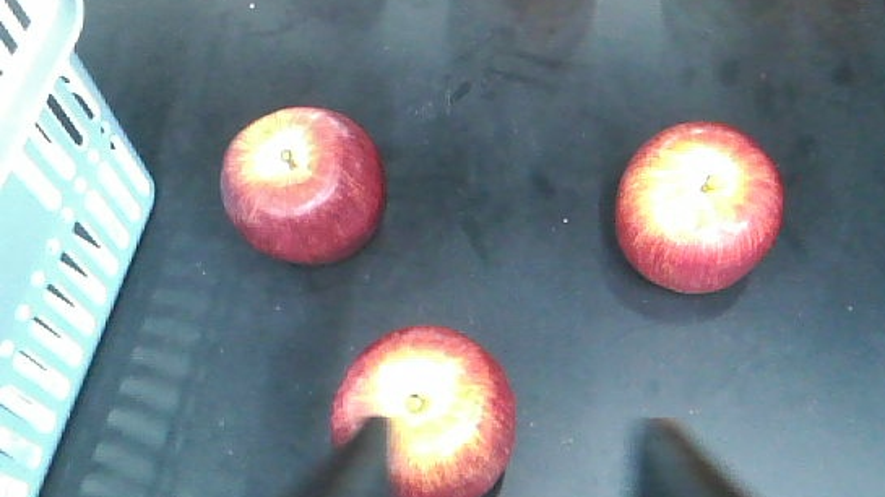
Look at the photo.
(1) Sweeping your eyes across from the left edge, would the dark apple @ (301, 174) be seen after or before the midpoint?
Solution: Before
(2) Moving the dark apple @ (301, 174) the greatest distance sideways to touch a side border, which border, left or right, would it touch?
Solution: Right
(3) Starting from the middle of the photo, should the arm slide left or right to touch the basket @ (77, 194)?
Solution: Left
